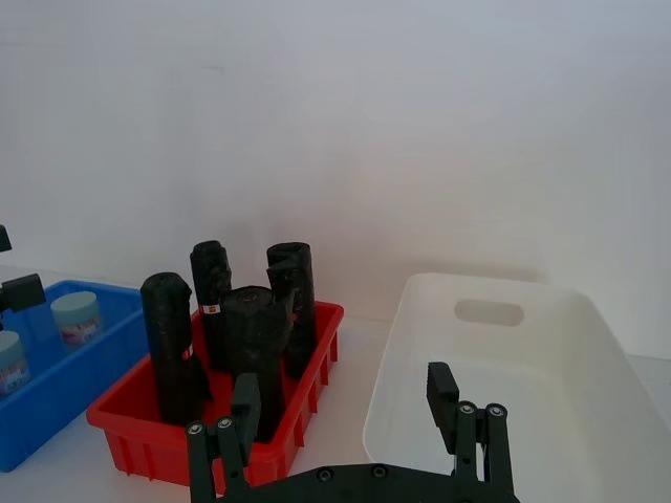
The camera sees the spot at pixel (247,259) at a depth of 64.1 cm.
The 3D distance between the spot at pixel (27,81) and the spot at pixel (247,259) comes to 43.1 cm.
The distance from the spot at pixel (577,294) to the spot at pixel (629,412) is 14.9 cm.
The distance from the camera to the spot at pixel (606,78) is 42.9 cm.
